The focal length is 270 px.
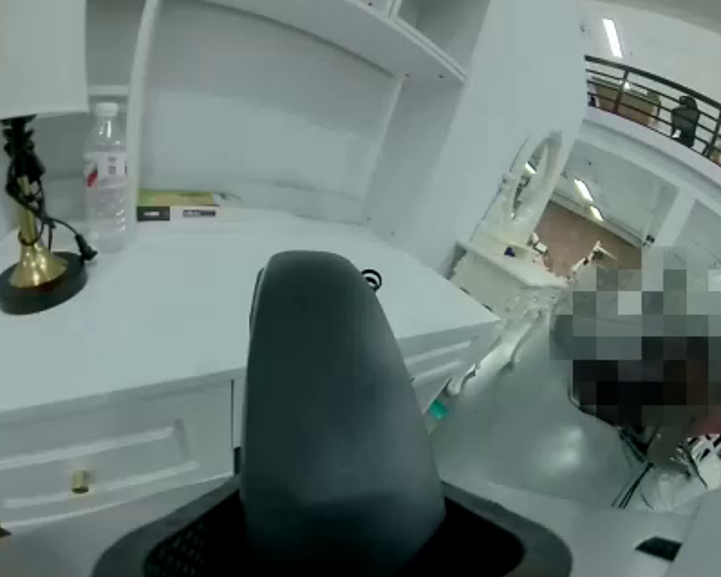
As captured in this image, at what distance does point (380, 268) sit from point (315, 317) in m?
0.512

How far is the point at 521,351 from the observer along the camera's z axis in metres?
2.246

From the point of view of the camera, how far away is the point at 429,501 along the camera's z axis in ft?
0.233

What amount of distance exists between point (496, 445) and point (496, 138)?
1539 mm

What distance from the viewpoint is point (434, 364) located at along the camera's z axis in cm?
52.8

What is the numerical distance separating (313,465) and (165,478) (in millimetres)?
361

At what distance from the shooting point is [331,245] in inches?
25.75

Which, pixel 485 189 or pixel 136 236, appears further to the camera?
pixel 485 189

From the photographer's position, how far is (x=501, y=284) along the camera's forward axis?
1.280m

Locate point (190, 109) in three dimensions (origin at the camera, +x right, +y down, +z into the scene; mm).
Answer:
(-368, -430, 524)

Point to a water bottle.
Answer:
(109, 174)

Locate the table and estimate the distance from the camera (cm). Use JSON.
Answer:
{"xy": [201, 275], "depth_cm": 36.1}

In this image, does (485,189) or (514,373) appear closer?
(485,189)

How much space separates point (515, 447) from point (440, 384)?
1.190 m

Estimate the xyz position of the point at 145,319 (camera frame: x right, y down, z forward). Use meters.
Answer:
(-0.235, 0.025, 0.246)

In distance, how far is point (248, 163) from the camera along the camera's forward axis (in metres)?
0.670

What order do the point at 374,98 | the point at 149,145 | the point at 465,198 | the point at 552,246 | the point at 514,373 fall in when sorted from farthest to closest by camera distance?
1. the point at 552,246
2. the point at 514,373
3. the point at 465,198
4. the point at 374,98
5. the point at 149,145

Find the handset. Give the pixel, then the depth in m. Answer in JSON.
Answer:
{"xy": [324, 409], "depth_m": 0.077}

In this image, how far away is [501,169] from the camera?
1312 millimetres

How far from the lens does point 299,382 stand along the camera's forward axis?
85 mm
